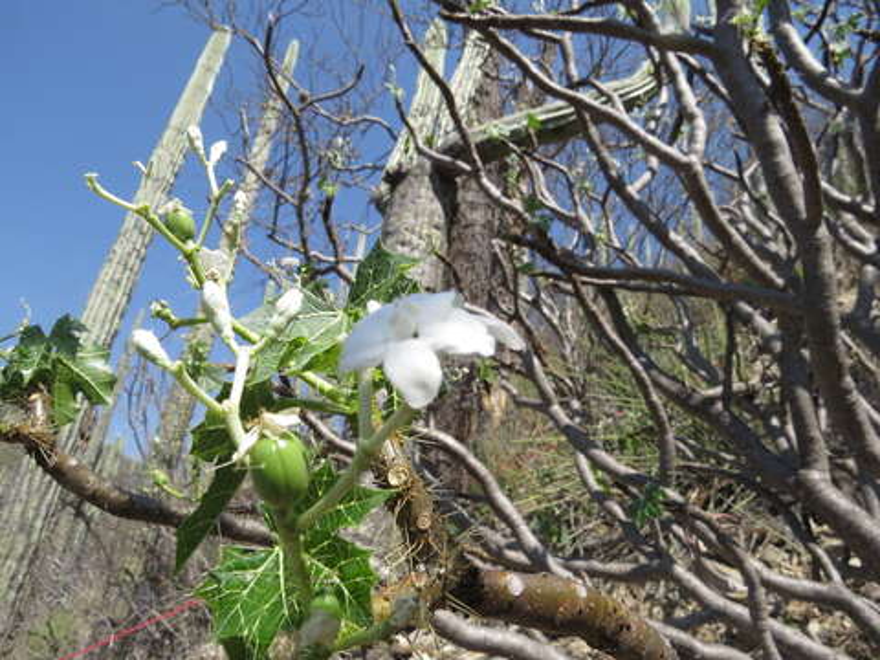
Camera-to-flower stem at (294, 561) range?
217 millimeters
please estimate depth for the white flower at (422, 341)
210 millimeters
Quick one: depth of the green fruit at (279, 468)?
197 millimeters
